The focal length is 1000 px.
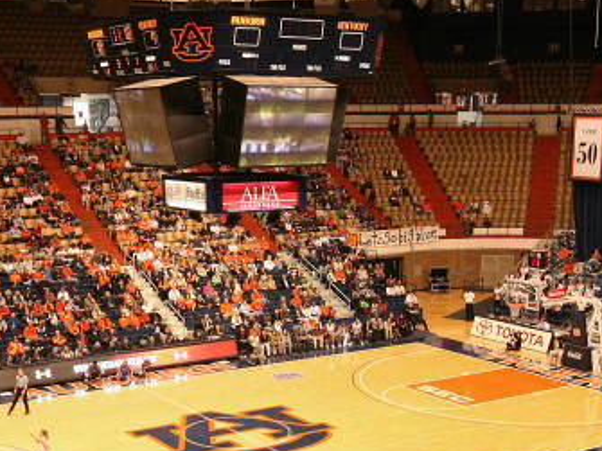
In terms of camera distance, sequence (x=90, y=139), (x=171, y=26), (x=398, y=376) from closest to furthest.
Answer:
(x=171, y=26)
(x=398, y=376)
(x=90, y=139)

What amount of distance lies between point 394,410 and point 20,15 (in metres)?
29.1

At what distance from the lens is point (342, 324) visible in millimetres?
34146

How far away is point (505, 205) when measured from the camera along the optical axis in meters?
45.0

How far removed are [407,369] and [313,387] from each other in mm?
3508

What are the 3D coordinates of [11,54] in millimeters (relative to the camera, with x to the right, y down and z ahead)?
(-12514, -7312, 43998)

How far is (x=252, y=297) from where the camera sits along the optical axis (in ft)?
113

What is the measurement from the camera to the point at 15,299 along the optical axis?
31.3 meters

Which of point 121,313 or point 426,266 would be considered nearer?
point 121,313

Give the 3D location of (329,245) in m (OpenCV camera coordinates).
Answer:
(1.12, 0.81, 38.97)

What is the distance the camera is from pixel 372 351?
32.7 m

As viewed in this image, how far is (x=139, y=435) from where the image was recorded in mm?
23318

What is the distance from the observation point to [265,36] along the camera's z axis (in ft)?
52.9

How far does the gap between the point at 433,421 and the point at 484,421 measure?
1.22 m

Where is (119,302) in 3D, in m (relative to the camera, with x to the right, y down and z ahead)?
(-5.91, 2.55, 32.47)

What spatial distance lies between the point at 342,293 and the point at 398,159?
1203cm

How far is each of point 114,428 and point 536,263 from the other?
21.4 metres

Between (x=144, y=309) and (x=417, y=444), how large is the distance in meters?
13.2

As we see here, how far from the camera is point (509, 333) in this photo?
32.0 m

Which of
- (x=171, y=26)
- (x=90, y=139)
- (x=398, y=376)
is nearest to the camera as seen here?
(x=171, y=26)

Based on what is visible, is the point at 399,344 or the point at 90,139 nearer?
the point at 399,344

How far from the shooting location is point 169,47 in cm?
1613
